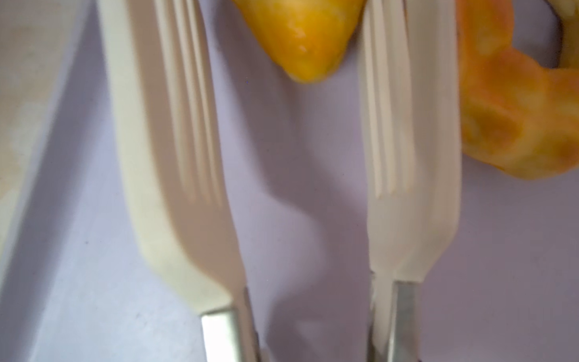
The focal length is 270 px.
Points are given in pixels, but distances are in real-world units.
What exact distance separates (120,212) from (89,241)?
0.014m

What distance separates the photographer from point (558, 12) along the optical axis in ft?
0.336

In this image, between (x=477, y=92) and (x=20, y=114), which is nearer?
(x=477, y=92)

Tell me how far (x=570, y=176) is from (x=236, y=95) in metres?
0.147

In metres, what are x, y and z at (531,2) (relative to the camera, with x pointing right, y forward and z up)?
(0.105, 0.109, 0.073)

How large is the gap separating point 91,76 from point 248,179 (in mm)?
65

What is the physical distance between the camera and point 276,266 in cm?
10.4

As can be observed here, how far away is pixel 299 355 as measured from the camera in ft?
0.338

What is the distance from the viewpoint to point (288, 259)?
10.4cm

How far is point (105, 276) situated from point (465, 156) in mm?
147

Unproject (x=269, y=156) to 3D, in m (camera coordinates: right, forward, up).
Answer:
(-0.007, 0.104, 0.009)

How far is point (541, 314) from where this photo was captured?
0.342 ft

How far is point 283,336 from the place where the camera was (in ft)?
0.339

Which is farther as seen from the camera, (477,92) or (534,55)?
(534,55)

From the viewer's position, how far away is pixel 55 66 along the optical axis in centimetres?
10.7

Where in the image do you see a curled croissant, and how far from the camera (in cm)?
(551, 101), 8.3 cm

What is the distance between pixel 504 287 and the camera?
10.5cm
